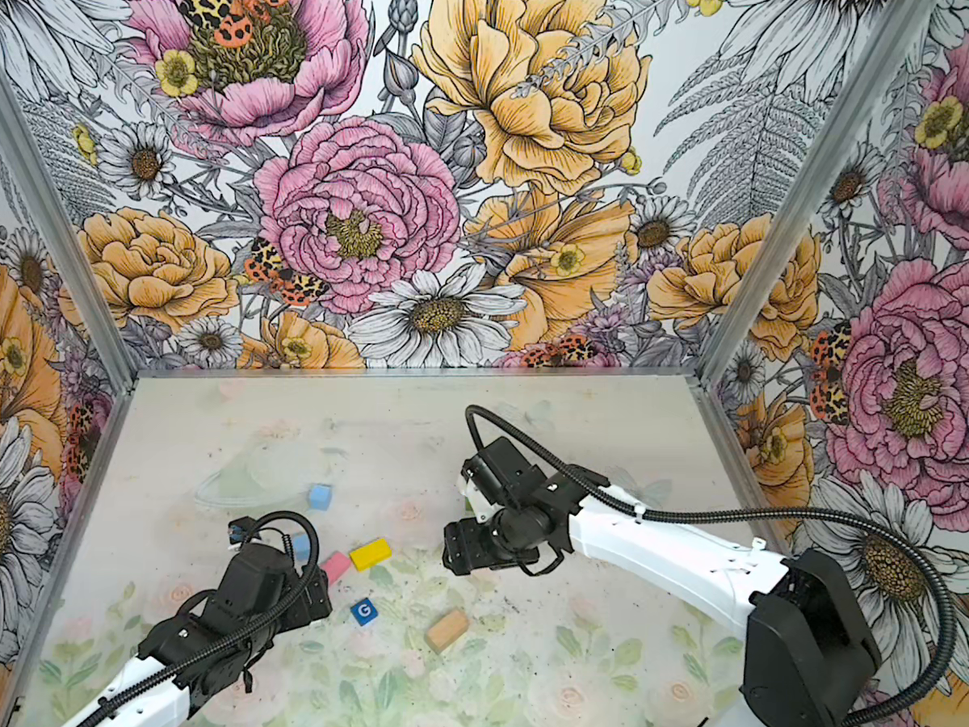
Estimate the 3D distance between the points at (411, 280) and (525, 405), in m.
0.325
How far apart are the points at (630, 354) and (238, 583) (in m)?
0.954
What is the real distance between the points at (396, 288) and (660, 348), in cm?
55.9
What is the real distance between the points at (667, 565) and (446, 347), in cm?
77.2
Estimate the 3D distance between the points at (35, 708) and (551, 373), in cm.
106.2
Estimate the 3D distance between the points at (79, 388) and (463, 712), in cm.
85.4
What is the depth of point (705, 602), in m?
0.508
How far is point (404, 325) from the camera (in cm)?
119.2
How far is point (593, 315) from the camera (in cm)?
117.7
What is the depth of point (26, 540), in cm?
94.8
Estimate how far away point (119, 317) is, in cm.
117.0
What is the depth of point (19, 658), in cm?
92.7
